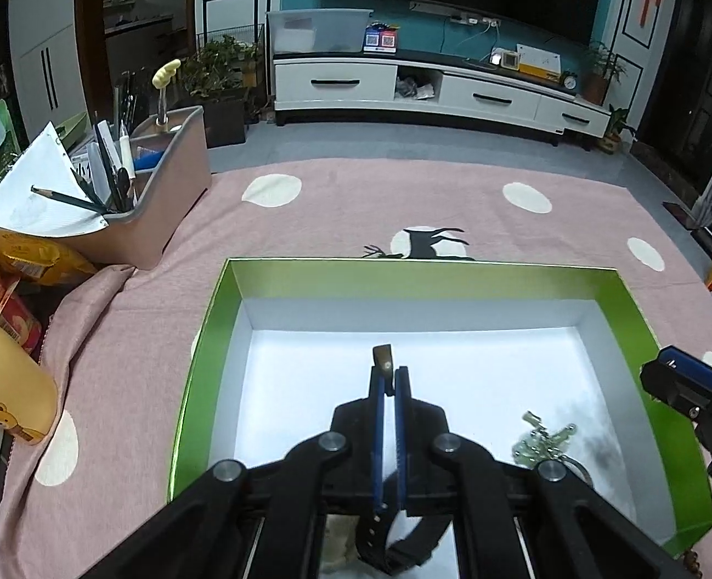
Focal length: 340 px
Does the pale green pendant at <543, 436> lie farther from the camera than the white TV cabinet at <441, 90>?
No.
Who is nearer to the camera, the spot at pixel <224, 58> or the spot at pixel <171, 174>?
The spot at pixel <171, 174>.
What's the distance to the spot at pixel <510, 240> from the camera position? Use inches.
12.9 in.
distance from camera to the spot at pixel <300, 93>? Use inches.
56.4 in.
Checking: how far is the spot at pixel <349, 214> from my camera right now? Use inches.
13.5 in.
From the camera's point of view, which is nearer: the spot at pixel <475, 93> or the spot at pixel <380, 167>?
The spot at pixel <380, 167>.
